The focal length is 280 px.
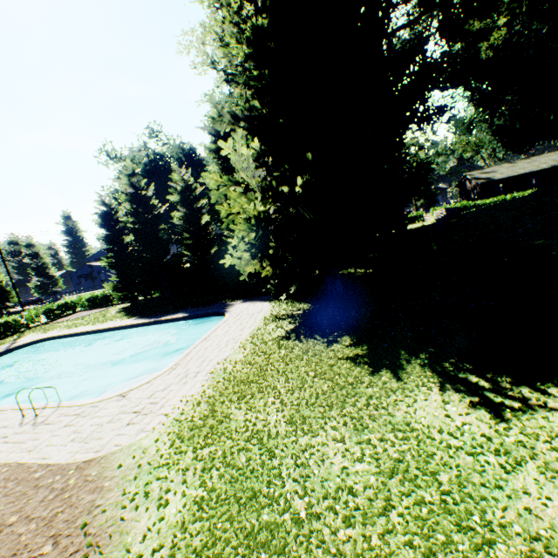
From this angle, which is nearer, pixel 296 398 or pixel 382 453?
pixel 382 453

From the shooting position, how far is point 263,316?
15547mm

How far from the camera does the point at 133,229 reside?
27.2 m

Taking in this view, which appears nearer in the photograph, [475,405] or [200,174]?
[475,405]

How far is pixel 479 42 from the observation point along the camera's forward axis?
2433 cm

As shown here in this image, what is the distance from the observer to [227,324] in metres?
15.6

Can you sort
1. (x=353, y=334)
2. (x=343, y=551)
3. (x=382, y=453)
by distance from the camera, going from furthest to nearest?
(x=353, y=334) → (x=382, y=453) → (x=343, y=551)

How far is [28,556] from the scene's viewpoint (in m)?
4.86

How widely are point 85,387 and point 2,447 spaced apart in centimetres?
1020

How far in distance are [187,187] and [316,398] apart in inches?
939

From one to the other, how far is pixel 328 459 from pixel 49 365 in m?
28.2

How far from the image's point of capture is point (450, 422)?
18.5 ft

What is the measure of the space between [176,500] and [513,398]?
7.12 metres

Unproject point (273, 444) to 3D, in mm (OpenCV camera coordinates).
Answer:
(-124, 3629, 6129)

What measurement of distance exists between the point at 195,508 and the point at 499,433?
568cm

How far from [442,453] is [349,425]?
5.97 feet

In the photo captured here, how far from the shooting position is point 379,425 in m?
5.90

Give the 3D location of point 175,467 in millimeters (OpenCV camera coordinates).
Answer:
(-2251, 4112, 6078)

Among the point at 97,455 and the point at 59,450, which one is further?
the point at 59,450

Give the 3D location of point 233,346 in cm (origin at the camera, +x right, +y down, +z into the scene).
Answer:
(-201, 296, 1224)

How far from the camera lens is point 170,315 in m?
21.4

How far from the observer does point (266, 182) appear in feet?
42.2

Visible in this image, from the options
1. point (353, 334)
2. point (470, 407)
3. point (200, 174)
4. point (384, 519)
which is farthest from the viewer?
point (200, 174)
